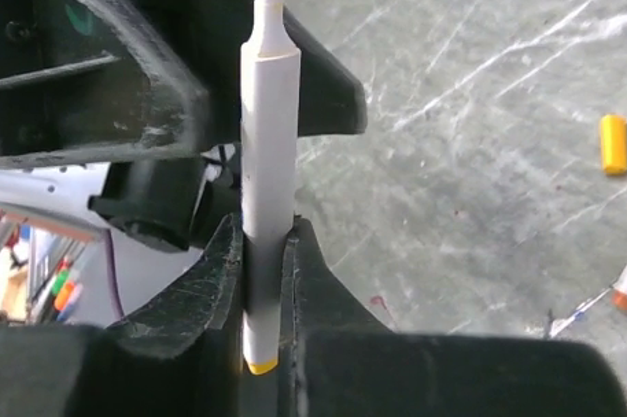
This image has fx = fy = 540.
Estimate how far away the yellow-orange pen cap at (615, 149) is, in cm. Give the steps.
Actual span ≈ 3.4 cm
Endpoints: (615, 114), (615, 176)
Apparent span = 176 − 114 = 62 px
Depth = focal length × actual span / apparent span = 540 × 3.4 / 62 = 29.6 cm
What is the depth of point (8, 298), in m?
2.326
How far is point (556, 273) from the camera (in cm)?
29.4
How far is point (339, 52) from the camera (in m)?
0.525
